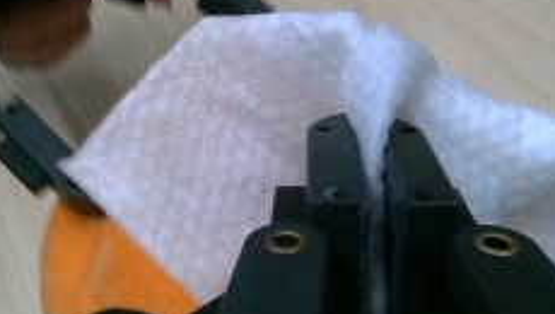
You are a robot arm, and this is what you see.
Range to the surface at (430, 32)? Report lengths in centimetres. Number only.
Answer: 26.9
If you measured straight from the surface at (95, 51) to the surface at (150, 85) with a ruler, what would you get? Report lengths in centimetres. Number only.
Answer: 19.9
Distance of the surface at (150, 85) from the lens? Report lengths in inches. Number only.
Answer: 5.1
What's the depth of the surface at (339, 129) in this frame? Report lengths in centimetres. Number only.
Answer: 10.0
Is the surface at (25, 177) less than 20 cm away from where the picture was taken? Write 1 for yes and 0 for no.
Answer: 1
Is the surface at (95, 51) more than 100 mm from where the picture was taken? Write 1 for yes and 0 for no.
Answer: 1
